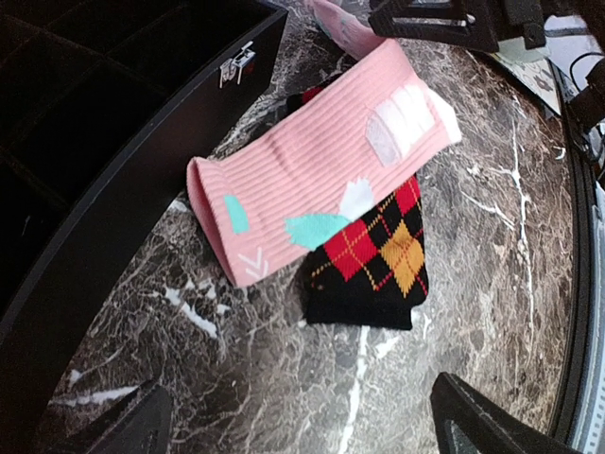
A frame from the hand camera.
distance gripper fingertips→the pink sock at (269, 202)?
The pink sock at (269, 202) is 5.1 inches away.

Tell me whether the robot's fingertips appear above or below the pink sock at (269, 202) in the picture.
In the picture, the robot's fingertips are below the pink sock at (269, 202).

